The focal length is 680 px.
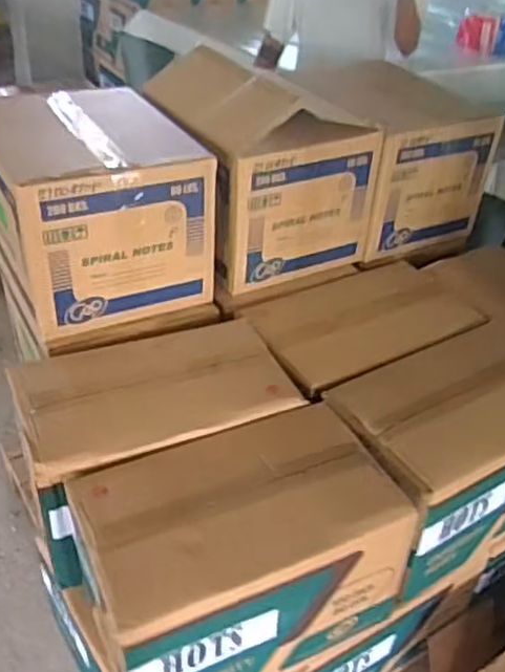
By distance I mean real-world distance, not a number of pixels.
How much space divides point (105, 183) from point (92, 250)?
0.131m

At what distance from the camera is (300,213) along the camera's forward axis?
1.538 m

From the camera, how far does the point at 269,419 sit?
122.0cm

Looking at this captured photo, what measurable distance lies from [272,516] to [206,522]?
0.108 m

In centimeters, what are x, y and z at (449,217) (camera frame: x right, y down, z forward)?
(53.3, -31.9, 185.0)

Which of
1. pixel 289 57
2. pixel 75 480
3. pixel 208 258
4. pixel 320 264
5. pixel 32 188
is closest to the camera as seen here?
pixel 75 480

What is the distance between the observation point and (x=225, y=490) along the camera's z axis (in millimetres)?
1087

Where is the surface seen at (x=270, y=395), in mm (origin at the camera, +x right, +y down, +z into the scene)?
(34, 113, 1280)

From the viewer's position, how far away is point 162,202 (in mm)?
1320

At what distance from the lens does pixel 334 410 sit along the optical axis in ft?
4.083

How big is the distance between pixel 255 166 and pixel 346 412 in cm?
54.0

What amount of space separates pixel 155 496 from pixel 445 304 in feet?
2.897

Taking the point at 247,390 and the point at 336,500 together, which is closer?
the point at 336,500

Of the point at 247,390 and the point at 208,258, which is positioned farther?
the point at 208,258

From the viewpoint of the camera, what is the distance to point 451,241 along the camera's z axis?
1.938m

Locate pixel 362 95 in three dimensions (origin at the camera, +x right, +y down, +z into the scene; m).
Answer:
(0.361, -0.784, 2.266)

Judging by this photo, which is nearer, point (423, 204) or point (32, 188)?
point (32, 188)

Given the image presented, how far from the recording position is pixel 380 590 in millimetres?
1123

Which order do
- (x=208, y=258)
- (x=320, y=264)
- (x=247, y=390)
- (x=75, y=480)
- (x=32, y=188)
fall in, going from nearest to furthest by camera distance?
1. (x=75, y=480)
2. (x=32, y=188)
3. (x=247, y=390)
4. (x=208, y=258)
5. (x=320, y=264)

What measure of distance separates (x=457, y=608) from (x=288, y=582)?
27.88 inches

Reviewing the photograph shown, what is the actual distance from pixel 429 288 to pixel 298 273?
323mm

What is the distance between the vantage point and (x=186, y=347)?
1418 millimetres

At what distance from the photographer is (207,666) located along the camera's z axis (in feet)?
3.257
